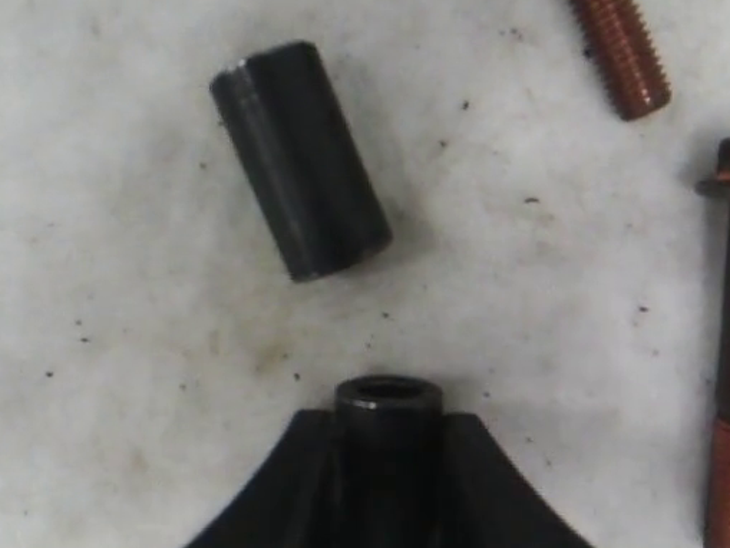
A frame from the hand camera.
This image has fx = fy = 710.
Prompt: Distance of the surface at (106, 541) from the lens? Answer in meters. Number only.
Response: 0.128

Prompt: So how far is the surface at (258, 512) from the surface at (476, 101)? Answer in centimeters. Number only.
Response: 7.4

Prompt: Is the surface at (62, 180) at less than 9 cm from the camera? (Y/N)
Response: N

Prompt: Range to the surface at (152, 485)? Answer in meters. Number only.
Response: 0.127

